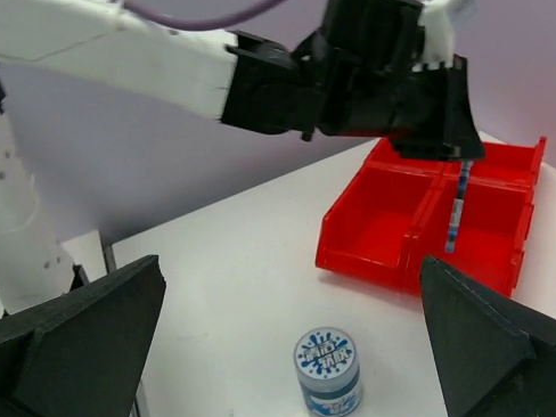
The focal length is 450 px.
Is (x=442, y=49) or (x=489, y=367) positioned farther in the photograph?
(x=442, y=49)

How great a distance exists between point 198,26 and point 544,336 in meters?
0.32

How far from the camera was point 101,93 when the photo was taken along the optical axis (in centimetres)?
68.2

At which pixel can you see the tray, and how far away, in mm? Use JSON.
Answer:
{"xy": [389, 226], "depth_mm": 660}

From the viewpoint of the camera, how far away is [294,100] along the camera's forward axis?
339 millimetres

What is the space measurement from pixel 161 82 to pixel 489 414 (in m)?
0.30

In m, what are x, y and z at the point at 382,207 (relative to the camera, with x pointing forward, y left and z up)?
(0.684, -0.161, 0.001)

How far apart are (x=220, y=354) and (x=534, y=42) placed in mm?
635

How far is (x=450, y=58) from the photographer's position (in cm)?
37.2

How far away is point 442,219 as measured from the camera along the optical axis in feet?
1.99

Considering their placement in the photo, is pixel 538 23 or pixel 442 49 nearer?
pixel 442 49

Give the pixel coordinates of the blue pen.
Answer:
(456, 207)

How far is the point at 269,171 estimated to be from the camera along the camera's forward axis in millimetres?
876

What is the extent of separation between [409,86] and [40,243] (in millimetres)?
359

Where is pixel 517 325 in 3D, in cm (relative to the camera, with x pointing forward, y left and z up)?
(8.4, -4.7, -2.3)

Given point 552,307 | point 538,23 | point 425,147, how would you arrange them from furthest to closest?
point 538,23, point 552,307, point 425,147

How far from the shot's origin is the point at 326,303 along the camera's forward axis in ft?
1.89

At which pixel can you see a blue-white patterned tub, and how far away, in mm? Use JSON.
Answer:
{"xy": [328, 373], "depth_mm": 418}

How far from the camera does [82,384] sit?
0.10 m

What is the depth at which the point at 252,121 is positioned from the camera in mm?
346
